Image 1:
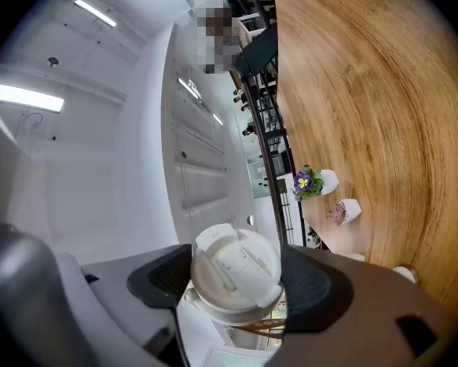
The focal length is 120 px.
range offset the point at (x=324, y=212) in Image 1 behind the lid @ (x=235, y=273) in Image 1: 0.4 metres
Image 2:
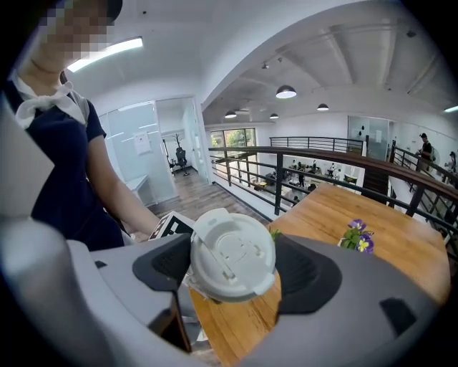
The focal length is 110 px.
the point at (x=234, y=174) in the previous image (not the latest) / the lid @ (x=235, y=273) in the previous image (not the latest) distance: 5.7 metres
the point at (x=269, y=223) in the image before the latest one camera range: 5.1 metres
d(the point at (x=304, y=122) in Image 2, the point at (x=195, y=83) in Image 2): 4.7 metres
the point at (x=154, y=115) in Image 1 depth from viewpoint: 1.5 metres
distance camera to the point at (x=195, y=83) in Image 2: 2.0 metres
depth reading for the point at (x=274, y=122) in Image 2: 5.2 metres
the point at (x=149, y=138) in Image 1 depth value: 1.5 metres
